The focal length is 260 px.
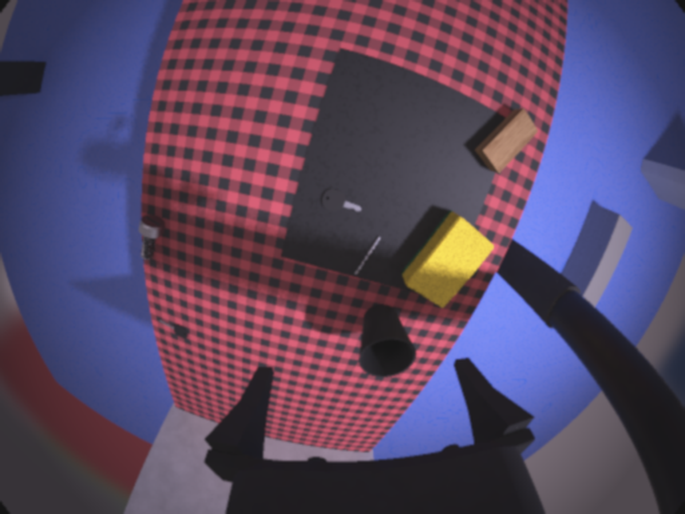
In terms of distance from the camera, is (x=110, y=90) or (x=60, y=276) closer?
(x=110, y=90)

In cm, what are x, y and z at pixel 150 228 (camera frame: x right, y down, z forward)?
(-24.2, -3.6, 26.6)

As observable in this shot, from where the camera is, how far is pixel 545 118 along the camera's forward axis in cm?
23.6

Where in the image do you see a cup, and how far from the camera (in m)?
(385,351), 0.329 m

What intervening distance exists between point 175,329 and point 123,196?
1.342m

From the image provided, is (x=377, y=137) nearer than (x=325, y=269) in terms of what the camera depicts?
Yes

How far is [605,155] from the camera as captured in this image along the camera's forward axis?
978 mm

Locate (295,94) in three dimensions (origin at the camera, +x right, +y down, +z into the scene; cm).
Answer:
(-5.1, -17.5, 24.1)

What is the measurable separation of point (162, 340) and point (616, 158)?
2408 mm

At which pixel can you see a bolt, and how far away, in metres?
[150, 230], 0.267 metres

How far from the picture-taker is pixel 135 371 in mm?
1782

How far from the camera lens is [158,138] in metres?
0.252

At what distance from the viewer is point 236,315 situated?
1.175 feet

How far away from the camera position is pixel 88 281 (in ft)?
4.529

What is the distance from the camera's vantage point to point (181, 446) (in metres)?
0.408

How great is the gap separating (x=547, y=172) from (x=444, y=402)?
1839 millimetres

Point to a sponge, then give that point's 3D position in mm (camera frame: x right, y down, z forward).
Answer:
[447,260], at (121, 4, 284)

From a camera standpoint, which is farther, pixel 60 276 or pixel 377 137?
pixel 60 276

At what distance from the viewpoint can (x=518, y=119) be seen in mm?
224

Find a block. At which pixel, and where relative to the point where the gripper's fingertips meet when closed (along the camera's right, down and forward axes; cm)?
(506, 141), offset (17.6, -18.1, 13.0)

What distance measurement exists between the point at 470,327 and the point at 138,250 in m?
2.129

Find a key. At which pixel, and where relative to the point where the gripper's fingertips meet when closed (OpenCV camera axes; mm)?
(177, 329), offset (-293, 75, 267)
